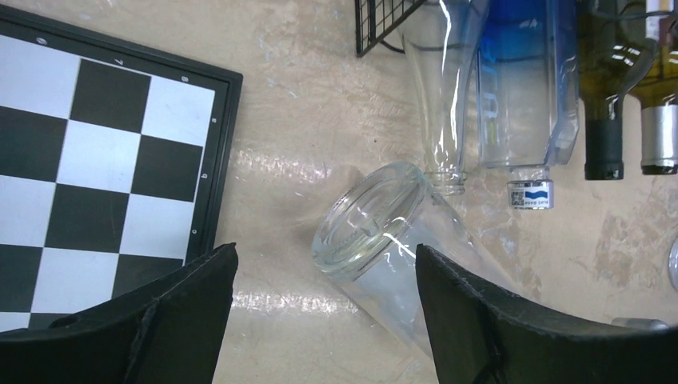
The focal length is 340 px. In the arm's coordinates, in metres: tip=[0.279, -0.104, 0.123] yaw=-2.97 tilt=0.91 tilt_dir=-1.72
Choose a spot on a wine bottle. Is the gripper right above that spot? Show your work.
Wine bottle: at (615, 55)
Spot straight below the gripper: (274, 227)
Gap right in the image ≈ 0.275 m
Gap up in the image ≈ 0.144 m
Image right, in the arm's axes = (cos(yaw), sin(yaw)) = (cos(-2.97), sin(-2.97)) = (-0.985, -0.171)
Image up, in the arm's axes = (-sin(yaw), cos(yaw)) = (0.171, -0.985)
Move = gap right × image right + gap up × image up = 0.275 × (-0.985, -0.171) + 0.144 × (0.171, -0.985) = (-0.246, -0.189) m
Goal = tip + move = (0.279, -0.104) + (-0.246, -0.189) = (0.033, -0.293) m
Distance to move = √((-0.246)² + (-0.189)²) = 0.310 m
Lined up (within 0.02 m)? 0.310 ≥ 0.02, so no
